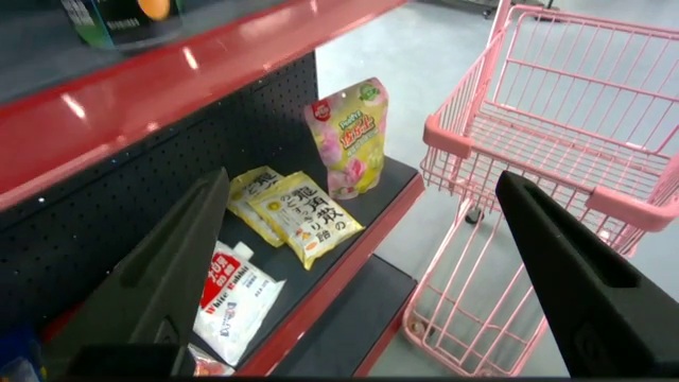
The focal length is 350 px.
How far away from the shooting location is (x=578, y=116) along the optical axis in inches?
70.86

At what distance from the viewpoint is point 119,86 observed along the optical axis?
0.646 feet

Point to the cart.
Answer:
(530, 159)

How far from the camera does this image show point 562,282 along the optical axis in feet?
0.311

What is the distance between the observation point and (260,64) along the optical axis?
255 millimetres

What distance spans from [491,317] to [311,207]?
0.671 meters

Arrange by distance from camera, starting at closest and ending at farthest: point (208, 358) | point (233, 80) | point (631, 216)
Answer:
point (233, 80)
point (631, 216)
point (208, 358)

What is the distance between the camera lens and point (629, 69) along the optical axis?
2.126 meters

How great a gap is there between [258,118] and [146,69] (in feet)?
1.712

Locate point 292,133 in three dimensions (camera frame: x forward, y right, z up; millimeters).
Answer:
(802, -108, 151)

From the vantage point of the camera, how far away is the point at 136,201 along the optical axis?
0.581 metres

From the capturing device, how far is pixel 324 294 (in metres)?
0.570

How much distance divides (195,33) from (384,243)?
1.048 meters

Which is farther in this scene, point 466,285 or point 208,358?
point 466,285

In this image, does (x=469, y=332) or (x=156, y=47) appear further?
(x=469, y=332)

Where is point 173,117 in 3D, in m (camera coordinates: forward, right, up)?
(0.219, -0.105, 0.051)

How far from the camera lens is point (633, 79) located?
2.060m

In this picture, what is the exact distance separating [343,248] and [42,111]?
0.474 m
